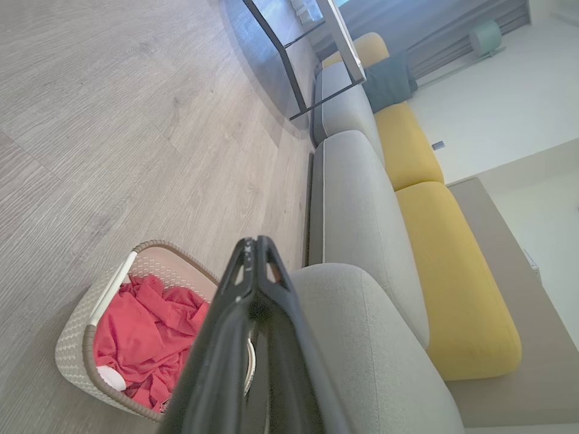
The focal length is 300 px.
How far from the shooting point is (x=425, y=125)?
10.427 ft

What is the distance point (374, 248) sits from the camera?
109.0 centimetres

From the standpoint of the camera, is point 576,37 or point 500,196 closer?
point 500,196

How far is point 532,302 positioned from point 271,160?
4.999 ft

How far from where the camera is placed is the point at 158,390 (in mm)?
451

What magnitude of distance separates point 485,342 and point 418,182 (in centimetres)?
112.8

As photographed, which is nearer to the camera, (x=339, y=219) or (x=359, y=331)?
(x=359, y=331)

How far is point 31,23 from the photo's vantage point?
506 mm

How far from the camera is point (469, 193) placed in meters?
2.287

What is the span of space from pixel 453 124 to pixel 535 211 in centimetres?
110.7

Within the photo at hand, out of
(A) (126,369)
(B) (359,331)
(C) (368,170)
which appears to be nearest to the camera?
(A) (126,369)

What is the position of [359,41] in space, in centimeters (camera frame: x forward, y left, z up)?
(285.9, -68.6, 172.4)

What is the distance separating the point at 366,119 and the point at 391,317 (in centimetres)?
165.2

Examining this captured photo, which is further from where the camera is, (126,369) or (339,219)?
(339,219)

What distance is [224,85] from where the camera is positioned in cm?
114.5

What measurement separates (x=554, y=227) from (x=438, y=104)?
175.6cm

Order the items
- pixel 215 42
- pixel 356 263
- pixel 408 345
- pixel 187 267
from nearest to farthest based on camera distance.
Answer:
pixel 187 267 < pixel 408 345 < pixel 356 263 < pixel 215 42

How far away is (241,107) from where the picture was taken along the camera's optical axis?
1.208m

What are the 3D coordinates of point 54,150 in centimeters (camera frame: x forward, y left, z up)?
(48.3, 42.6, 12.1)

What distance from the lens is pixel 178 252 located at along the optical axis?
482mm

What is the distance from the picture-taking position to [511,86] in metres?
2.936

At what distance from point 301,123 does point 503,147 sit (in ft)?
5.811

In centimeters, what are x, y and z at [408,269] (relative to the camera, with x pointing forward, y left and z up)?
(125.1, -48.4, -21.2)
